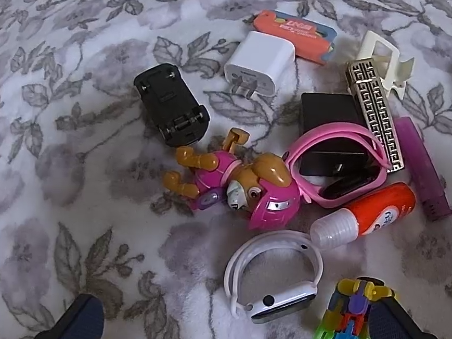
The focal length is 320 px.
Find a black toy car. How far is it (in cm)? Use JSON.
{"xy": [171, 104], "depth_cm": 21.5}
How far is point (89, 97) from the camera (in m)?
0.254
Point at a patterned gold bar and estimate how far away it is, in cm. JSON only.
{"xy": [375, 117], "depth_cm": 19.1}
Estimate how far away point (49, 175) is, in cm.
23.0
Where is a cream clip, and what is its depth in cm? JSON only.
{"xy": [384, 62], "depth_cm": 21.2}
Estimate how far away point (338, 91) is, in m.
0.232
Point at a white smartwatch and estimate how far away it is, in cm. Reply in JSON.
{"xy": [272, 276], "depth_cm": 18.9}
